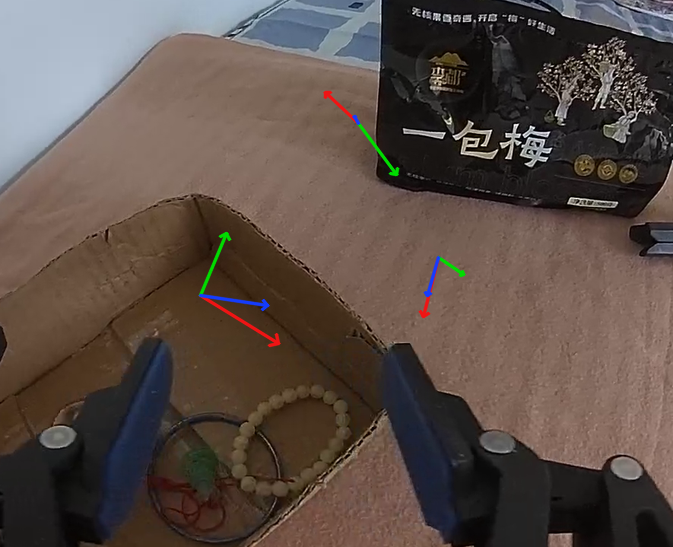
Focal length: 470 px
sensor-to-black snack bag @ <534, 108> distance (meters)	0.294
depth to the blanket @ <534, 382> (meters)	0.261
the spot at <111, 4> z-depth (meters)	0.388
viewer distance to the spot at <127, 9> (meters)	0.410
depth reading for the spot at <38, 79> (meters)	0.349
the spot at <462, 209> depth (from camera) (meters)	0.346
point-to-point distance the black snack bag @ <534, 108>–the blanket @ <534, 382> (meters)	0.182
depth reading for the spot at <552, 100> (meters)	0.288
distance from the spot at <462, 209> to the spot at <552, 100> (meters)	0.107
